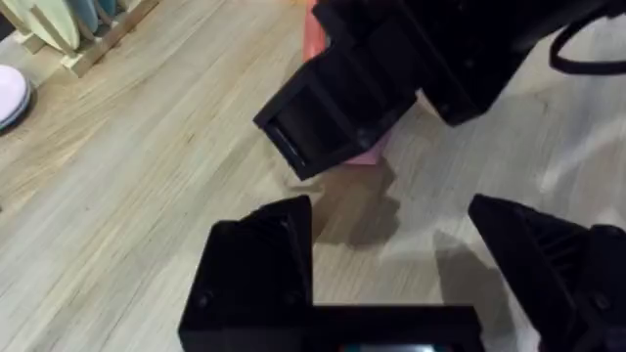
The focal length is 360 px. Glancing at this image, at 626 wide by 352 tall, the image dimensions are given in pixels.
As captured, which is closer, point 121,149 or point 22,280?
point 22,280

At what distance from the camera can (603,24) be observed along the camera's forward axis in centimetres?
36.9

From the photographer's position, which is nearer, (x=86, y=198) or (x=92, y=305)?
(x=92, y=305)

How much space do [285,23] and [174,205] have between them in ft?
0.742

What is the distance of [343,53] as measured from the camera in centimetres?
14.1

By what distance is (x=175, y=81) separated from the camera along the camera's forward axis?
0.352 meters

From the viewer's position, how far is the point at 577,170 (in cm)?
29.7

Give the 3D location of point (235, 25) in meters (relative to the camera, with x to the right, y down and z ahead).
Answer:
(-0.081, -0.166, 0.385)

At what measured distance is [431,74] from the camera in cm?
13.1

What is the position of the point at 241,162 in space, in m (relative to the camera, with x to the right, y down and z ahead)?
(-0.060, -0.015, 0.310)

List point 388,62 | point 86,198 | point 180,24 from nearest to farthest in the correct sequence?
1. point 388,62
2. point 86,198
3. point 180,24

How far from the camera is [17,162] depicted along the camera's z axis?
316mm

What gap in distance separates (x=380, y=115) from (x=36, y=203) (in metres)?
0.303

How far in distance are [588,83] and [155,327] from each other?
0.429 meters

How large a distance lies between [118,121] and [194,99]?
0.236ft

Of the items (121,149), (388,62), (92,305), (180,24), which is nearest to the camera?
(388,62)

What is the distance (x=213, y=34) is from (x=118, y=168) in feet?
0.567

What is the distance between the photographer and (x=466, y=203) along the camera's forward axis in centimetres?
28.7

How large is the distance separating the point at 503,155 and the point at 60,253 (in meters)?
0.371

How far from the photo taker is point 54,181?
0.307 meters

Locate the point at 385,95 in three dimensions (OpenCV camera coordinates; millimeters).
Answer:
(30, -33, 141)

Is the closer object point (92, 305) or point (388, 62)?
point (388, 62)

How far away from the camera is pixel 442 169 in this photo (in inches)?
11.84
